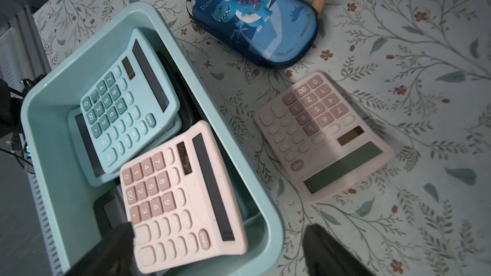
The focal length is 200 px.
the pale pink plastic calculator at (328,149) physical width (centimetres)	12.0
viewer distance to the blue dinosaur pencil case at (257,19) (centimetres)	30.8
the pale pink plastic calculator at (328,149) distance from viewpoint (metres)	0.270
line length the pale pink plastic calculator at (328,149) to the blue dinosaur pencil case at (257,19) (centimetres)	20.8
